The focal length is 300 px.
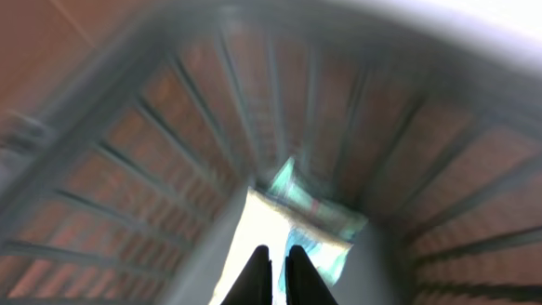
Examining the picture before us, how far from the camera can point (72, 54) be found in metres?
0.167

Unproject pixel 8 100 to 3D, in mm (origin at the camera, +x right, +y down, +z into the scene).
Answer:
(-131, -26, 151)

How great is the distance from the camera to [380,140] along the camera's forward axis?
22.9 cm

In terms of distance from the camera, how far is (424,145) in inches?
8.13

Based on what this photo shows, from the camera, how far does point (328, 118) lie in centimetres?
24.5

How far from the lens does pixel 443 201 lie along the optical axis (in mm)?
236

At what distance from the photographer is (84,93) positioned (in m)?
0.172

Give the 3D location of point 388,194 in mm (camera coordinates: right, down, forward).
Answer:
(111, 40, 283)

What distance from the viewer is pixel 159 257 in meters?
0.307

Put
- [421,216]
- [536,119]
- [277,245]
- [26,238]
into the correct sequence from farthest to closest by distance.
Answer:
[277,245] → [421,216] → [26,238] → [536,119]

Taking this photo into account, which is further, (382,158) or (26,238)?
(382,158)

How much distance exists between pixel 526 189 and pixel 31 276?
1.011 feet

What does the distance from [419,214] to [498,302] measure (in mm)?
90

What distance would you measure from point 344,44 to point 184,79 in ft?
0.378

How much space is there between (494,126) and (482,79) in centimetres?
2.8

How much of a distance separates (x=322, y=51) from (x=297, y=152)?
139 millimetres

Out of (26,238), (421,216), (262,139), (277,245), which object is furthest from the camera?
(277,245)

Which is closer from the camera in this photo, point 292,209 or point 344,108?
point 344,108

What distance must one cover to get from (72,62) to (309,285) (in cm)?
17.4

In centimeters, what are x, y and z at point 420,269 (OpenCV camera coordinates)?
(15.2, 11.8, 30.0)

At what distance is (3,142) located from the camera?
153 mm

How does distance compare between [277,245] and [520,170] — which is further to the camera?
[277,245]

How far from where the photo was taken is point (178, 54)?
8.09 inches
